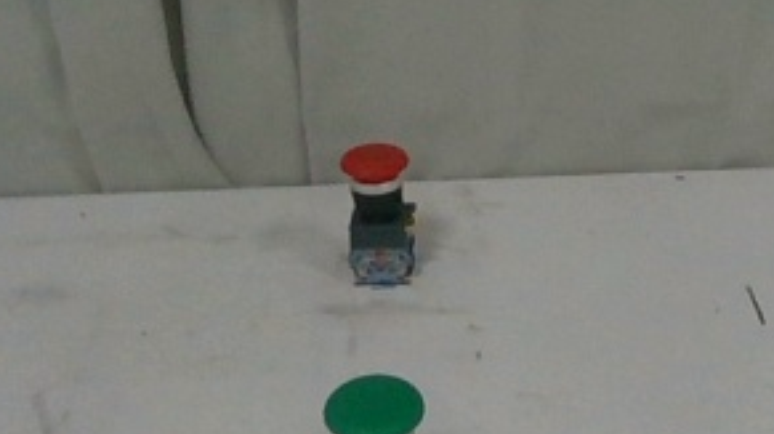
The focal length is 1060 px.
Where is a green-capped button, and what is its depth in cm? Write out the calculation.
Location: (373, 408)
Edges: (329, 426), (419, 395)
Size in pixels = sqrt((419 - 329)^2 + (426 - 395)^2) = 95 px
True size: about 3.6 cm
Depth = focal length * true size / size in pixels = 1060 * 3.6 / 95 = 40.2 cm
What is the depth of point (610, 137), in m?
0.70
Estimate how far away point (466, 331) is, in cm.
57.0
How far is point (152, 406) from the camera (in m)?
0.52
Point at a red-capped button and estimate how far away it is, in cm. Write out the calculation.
Location: (379, 161)
Edges: (341, 163), (408, 163)
Size in pixels = 408 - 341 = 67 px
True size: about 3.6 cm
Depth = focal length * true size / size in pixels = 1060 * 3.6 / 67 = 57.0 cm
